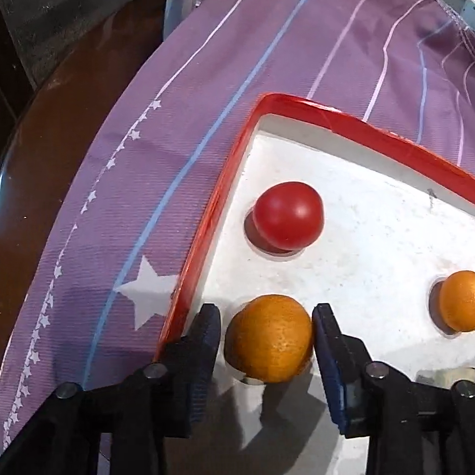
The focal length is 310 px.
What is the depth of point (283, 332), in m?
0.103
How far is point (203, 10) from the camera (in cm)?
18.2
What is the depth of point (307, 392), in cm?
12.4
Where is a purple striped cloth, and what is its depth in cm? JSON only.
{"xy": [360, 41], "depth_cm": 20.1}
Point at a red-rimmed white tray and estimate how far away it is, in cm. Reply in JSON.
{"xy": [266, 468], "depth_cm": 10.5}
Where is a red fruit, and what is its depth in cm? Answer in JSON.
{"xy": [288, 213], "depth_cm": 13.0}
